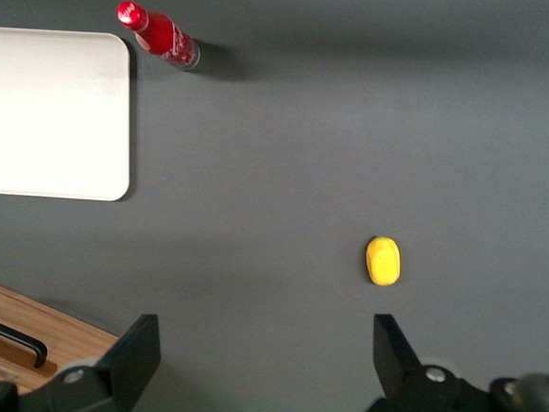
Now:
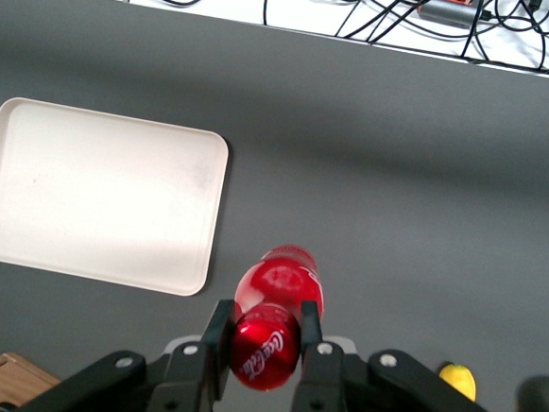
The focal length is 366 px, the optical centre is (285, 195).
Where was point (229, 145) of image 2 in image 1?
[128, 45]
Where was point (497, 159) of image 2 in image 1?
[406, 23]
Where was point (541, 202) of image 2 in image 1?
[457, 64]
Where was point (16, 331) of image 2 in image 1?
out of view
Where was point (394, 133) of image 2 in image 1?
[294, 9]
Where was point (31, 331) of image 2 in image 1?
out of view
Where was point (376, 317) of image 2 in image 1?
[298, 201]
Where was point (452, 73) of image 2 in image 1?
out of view
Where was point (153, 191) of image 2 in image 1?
[64, 102]
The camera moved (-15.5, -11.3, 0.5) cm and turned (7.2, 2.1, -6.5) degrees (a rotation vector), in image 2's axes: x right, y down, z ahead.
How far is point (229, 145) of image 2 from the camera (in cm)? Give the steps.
Same point in image 1: (128, 45)
Lens distortion: small
With the camera's turn undone = (128, 45) rotated by (-7.2, -2.1, 6.5) degrees = (134, 78)
Disparity in x = 134 − 229 = -95 px
Pixels from centre = 134 − 285 = -151 px
Depth = (focal length × move right − pixels from centre × move ahead) / disparity = (366 × (-15.5) − (-151) × 0.5) / (-95) = (-5673 − (-75.5)) / (-95) = -5597.5 / (-95) = 58.9 cm
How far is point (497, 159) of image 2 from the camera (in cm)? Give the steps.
Same point in image 1: (406, 23)
Lens distortion: small
With the camera's turn undone = (406, 23) rotated by (-7.2, -2.1, 6.5) degrees = (401, 91)
Disparity in x = 401 − 497 = -96 px
Pixels from centre = 401 − 285 = 116 px
Depth = (focal length × move right − pixels from centre × move ahead) / disparity = (366 × (-15.5) − 116 × 0.5) / (-96) = (-5673 − 58) / (-96) = -5731 / (-96) = 59.7 cm
